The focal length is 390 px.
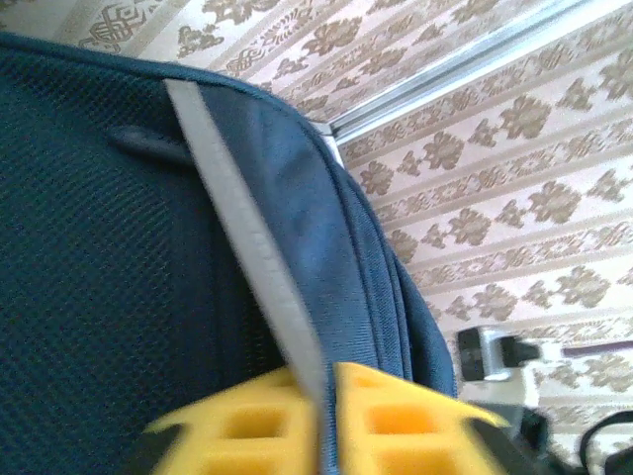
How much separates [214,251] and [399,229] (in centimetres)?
67.8

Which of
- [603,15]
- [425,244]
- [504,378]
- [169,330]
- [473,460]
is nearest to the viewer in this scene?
[473,460]

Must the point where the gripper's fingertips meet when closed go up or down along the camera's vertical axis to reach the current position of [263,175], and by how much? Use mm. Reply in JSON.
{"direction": "up", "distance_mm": 50}

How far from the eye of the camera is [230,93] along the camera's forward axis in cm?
9.9

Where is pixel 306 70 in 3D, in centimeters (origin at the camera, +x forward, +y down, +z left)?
(48.5, -21.1, 1.7)

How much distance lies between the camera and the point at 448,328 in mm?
730

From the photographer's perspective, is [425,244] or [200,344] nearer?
[200,344]

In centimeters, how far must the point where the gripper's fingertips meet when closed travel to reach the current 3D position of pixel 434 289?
67.6

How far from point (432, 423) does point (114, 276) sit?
71 mm

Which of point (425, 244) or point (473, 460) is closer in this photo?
point (473, 460)

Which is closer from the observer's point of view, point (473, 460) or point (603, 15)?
point (473, 460)

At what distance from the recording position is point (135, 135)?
0.310 feet

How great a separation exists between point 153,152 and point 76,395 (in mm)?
56

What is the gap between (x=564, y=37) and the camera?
0.556m

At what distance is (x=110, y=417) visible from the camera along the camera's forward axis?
0.080 m

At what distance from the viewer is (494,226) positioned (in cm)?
65.5

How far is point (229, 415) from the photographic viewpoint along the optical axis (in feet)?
0.217

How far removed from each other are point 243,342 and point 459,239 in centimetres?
65.8

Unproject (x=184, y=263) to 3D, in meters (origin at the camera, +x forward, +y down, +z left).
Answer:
(0.091, 0.006, 0.032)

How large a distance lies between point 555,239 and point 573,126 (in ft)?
0.575

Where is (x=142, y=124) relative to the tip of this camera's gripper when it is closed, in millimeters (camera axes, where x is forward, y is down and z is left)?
(3, -63, 46)

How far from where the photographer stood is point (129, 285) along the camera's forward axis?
3.36 inches

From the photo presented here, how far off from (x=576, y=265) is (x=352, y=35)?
0.488 meters

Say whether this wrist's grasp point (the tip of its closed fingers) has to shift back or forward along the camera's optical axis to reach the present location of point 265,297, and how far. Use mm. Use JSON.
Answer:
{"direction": "back", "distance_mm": 19}

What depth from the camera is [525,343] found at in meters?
0.280

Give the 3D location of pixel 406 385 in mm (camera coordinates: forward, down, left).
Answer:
(75, 29, -17)

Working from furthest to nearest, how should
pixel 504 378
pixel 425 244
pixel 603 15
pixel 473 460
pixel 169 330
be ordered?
pixel 425 244 > pixel 603 15 > pixel 504 378 > pixel 169 330 > pixel 473 460
